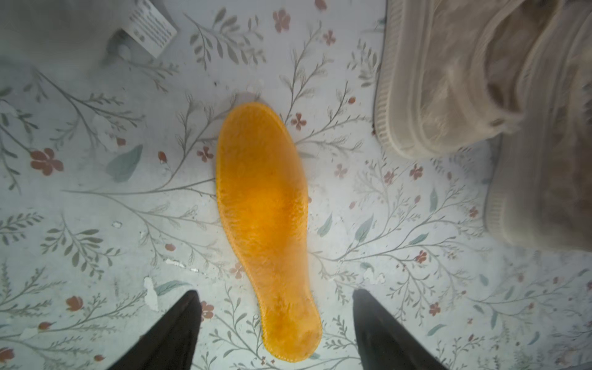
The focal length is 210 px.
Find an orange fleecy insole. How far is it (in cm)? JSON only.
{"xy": [262, 189], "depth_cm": 16.8}
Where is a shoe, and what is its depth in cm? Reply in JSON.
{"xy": [461, 50], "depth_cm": 14.2}
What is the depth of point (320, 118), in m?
0.188
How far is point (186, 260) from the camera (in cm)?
17.4
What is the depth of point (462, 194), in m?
0.235
